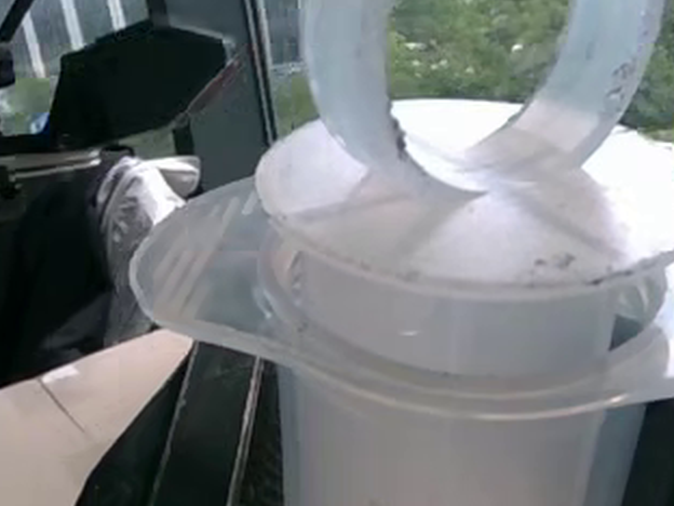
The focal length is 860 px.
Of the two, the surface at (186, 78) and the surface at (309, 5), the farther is the surface at (186, 78).
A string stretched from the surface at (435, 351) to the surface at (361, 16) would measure 0.025 metres.
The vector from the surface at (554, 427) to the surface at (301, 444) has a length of 0.024 metres.
